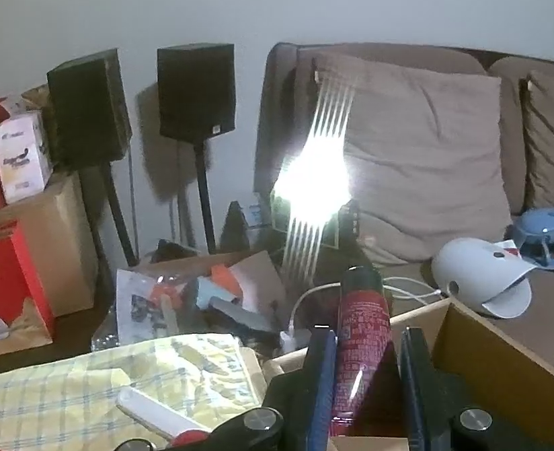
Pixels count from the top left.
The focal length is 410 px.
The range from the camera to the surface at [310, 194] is 66.9 centimetres.
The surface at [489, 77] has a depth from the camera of 103.4 centimetres.
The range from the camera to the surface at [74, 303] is 82.0 centimetres.
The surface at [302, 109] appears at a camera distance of 101.1 centimetres.
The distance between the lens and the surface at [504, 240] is 96.8 centimetres.
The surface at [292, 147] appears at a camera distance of 106.8 centimetres.
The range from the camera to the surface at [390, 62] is 100.8 centimetres.
